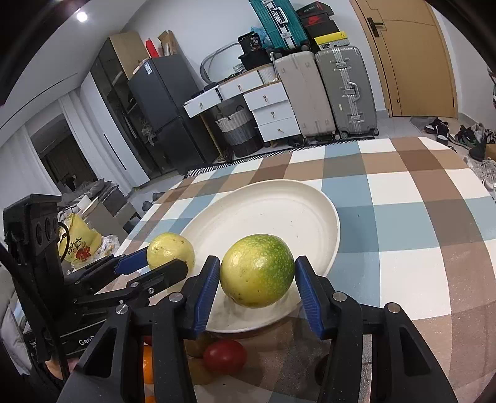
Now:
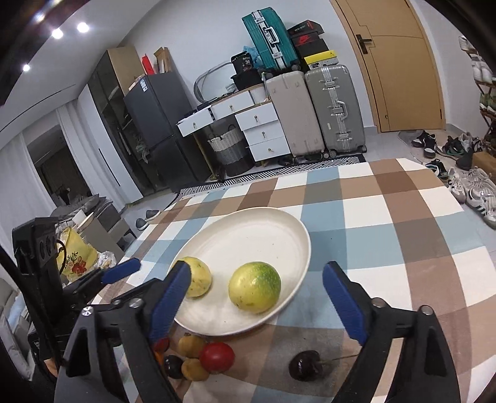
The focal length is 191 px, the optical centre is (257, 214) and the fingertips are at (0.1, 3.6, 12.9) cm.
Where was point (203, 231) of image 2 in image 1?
[210, 208]
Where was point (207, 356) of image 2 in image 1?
[213, 356]
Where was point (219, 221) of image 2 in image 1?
[228, 196]
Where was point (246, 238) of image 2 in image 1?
[260, 215]
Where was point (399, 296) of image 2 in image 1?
[436, 284]
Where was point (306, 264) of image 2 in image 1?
[335, 244]
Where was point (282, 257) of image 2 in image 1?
[302, 236]
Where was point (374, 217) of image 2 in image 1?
[402, 194]
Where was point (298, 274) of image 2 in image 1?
[324, 256]
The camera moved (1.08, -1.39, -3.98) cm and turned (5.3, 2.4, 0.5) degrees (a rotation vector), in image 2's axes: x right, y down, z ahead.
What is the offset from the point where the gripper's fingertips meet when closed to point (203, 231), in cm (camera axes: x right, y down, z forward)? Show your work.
Match in image 1: (210, 208)
Lens distortion: small
Corrected for the turn = (210, 208) rotated by (-5.3, -2.4, -0.5) degrees = (201, 226)
Parallax in y = 226 - 231 = -5 px, too small to triangulate
Depth by eye ≈ 34.6 cm
Right of the camera ≈ -10.1 cm
Down from the camera ≈ 3.2 cm
From the fingertips = (right, down, depth) - fingertips = (-10.1, 3.2, 34.6) - (0.1, 3.6, 12.9) = (-10.2, -0.4, 21.7) cm
Would closing now pinch that exact spot? no
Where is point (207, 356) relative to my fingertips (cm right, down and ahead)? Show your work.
Match in image 1: (213, 356)
Lens distortion: too large to triangulate
Depth by eye ≈ 14.8 cm
Right of the camera ≈ -5.0 cm
Down from the camera ≈ 14.3 cm
From the fingertips = (right, down, depth) - fingertips = (-5.0, 14.3, 14.8) - (0.1, 3.6, 12.9) = (-5.1, 10.7, 1.9) cm
Would closing now pinch that exact spot? no
